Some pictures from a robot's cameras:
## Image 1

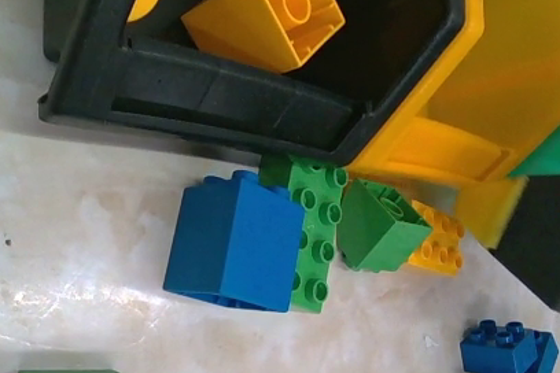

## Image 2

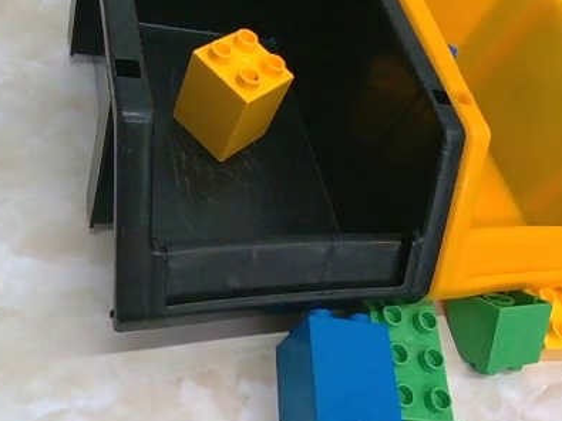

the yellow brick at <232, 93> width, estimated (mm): 49
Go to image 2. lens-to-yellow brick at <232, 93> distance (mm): 222
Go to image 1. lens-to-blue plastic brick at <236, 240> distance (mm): 172
